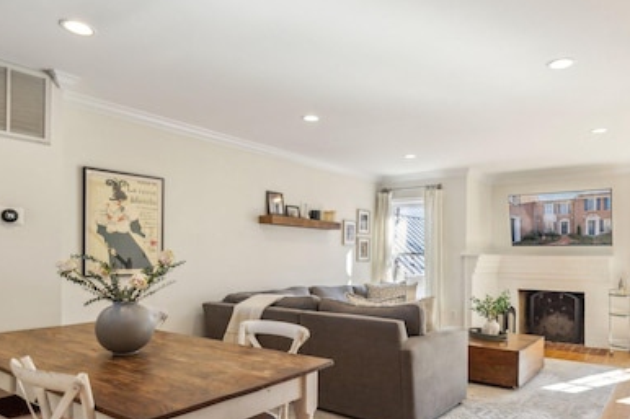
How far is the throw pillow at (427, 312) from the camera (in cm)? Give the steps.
Edges: (425, 296), (431, 331)
Actual size ≈ 26.9 cm
Apparent size = √((431 - 425)² + (331 - 296)²) = 36 px
Focal length ≈ 470 px
Depth = focal length × actual size / apparent size = 470 × 26.9 / 36 = 351.2 cm
